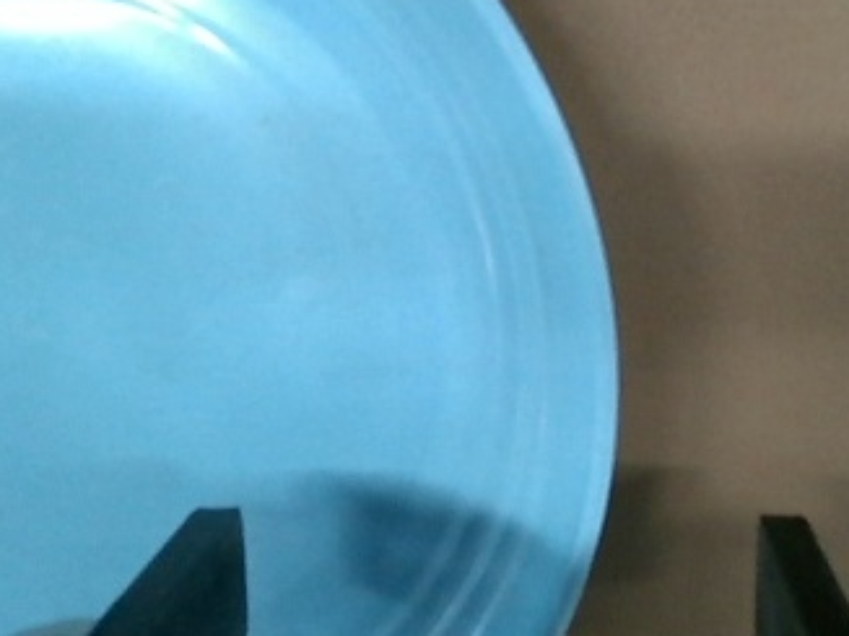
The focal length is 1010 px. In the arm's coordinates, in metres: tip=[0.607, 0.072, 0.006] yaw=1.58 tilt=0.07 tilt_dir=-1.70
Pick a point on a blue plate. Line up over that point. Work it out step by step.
Blue plate: at (162, 190)
Going straight down, the gripper lands at: (509, 548)
Gap right in the image ≈ -0.057 m
Gap up in the image ≈ 0.059 m
Image right, in the arm's axes = (cos(yaw), sin(yaw)) = (cos(1.58), sin(1.58)) = (-0.009, 1.000)
Image up, in the arm's axes = (-sin(yaw), cos(yaw)) = (-1.000, -0.009)
Move = gap right · image right + gap up · image up = -0.057 · (-0.009, 1.000) + 0.059 · (-1.000, -0.009) = (-0.058, -0.058) m
New position = tip + move = (0.607, 0.072) + (-0.058, -0.058) = (0.549, 0.014) m
Length of the move = √((-0.058)² + (-0.058)²) = 0.082 m
Already lined up (within 0.02 m)? 0.082 ≥ 0.02, so no
